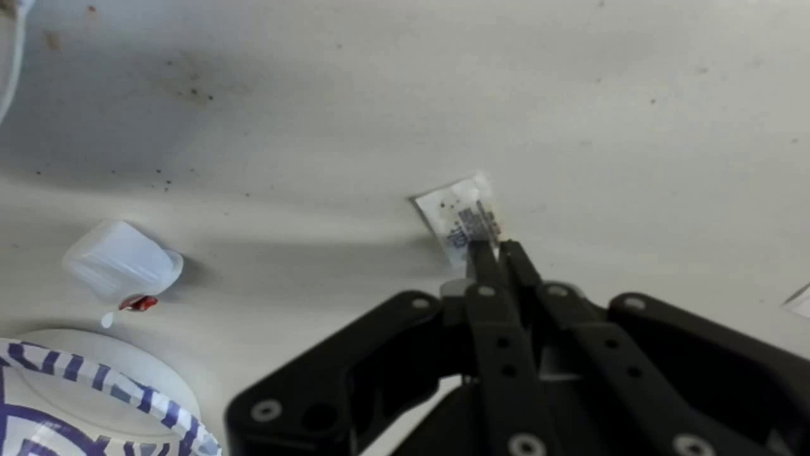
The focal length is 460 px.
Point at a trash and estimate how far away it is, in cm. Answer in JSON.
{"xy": [128, 270], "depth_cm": 18.0}
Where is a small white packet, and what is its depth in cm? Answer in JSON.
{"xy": [457, 208], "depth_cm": 17.3}
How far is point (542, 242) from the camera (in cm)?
18.0
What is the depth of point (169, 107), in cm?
15.7
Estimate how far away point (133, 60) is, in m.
0.148
